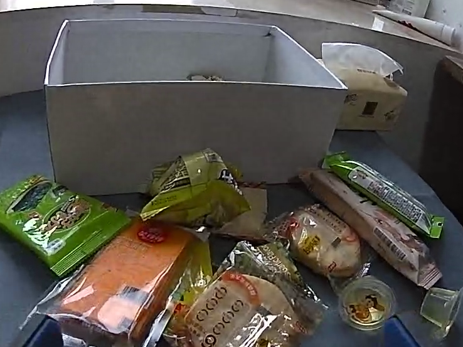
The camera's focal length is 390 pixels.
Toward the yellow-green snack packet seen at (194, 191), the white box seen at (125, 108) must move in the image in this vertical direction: down.
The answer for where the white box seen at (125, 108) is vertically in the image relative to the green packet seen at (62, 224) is up.
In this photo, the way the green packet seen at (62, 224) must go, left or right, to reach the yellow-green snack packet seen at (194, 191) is right.
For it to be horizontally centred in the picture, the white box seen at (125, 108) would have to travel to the right.
